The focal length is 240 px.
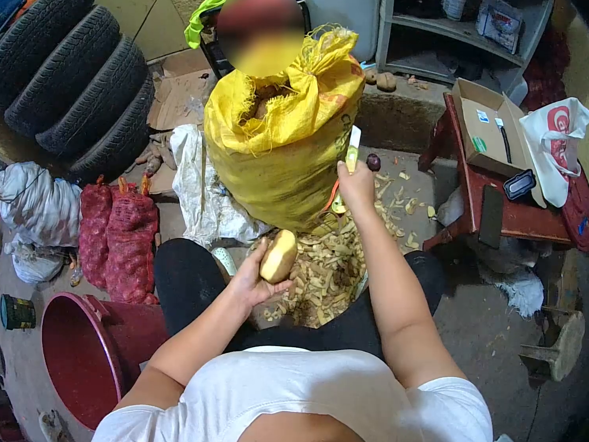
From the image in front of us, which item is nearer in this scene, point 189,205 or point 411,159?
point 189,205

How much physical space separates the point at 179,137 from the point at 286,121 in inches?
19.11

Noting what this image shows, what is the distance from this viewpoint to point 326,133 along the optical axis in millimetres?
554

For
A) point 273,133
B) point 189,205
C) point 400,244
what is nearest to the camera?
point 273,133

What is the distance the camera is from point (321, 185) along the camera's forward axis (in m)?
0.664

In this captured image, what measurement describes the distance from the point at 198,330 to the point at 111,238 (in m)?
0.820

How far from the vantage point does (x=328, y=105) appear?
0.480 meters

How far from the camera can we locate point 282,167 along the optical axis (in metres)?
0.581

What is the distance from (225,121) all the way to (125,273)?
2.483 feet

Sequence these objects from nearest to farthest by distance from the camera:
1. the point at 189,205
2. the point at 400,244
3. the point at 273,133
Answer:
the point at 273,133
the point at 189,205
the point at 400,244

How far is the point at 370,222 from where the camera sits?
0.387 metres

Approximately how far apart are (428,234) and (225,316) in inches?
32.57

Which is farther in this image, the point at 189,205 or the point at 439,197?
the point at 439,197

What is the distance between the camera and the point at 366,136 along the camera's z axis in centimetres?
91.0

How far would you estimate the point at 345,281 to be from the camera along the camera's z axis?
83.3 centimetres

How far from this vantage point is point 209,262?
0.515 metres

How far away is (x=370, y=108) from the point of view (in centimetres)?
77.2

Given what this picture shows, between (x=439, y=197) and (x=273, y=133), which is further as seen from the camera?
(x=439, y=197)

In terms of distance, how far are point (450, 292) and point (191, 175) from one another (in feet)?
3.454

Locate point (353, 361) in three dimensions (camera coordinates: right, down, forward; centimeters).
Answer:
(7.3, 16.5, 24.7)

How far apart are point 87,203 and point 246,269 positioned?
1.082 meters

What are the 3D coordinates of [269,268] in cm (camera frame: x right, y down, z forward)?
(-4.0, 7.9, 39.5)

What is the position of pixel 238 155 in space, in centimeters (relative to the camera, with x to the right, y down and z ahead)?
(-13.2, -15.7, 55.9)
